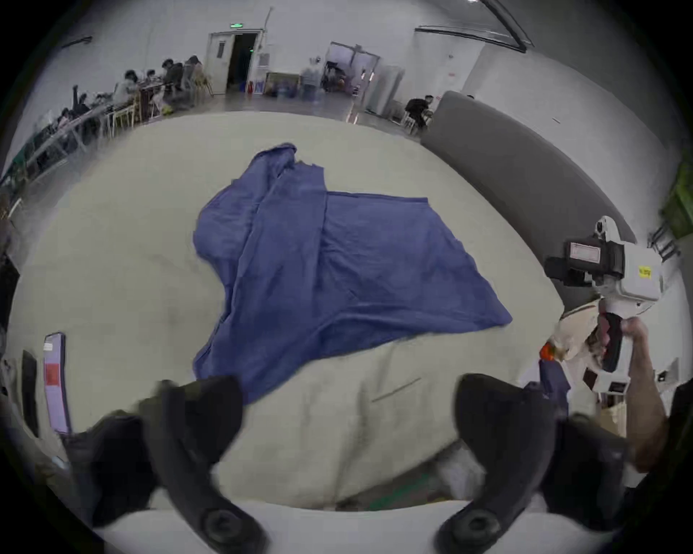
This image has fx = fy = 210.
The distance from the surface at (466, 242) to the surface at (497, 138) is 84.7 centimetres.
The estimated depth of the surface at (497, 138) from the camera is 73.4 centimetres.
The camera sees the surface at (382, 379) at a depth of 22.3 centimetres.
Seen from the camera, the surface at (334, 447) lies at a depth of 16.2 centimetres.
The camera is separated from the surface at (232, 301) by 22.0 centimetres.
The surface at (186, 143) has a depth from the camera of 43.5 centimetres.
